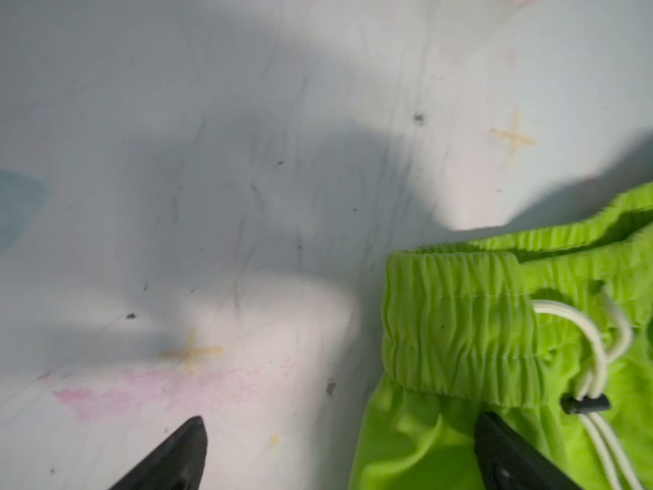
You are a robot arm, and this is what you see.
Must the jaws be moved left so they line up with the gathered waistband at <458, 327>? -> No
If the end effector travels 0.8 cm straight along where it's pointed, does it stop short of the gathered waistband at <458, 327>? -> Yes
